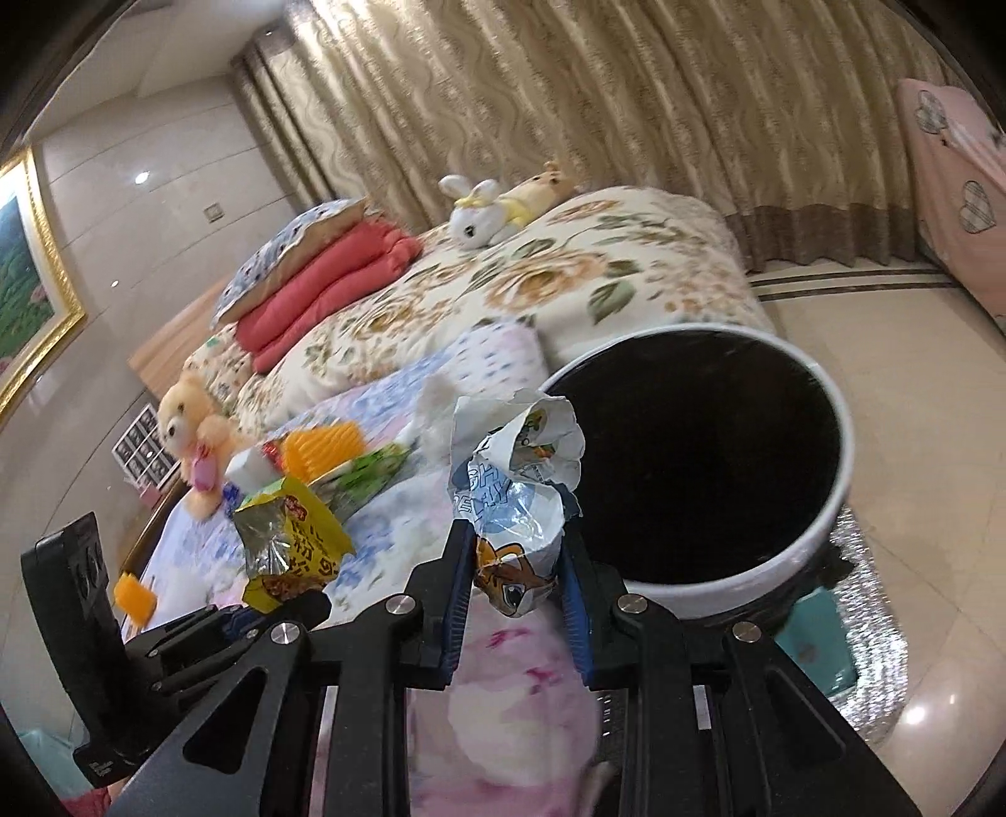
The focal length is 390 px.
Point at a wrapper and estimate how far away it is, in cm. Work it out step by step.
Pixel: (515, 477)
Edges: (452, 498), (578, 507)
Span in pixels = √((578 − 452)² + (507 − 498)²) = 126 px
Physical span ≈ 4.0 cm
Depth = focal length × physical span ÷ span in pixels = 390 × 4.0 ÷ 126 = 12.4 cm
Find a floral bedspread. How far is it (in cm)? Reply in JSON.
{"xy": [616, 262], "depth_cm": 45.0}
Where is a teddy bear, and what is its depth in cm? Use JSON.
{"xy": [200, 438], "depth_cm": 44.9}
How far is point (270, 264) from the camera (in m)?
0.842
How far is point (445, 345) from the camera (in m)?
0.554
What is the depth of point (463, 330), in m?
0.539
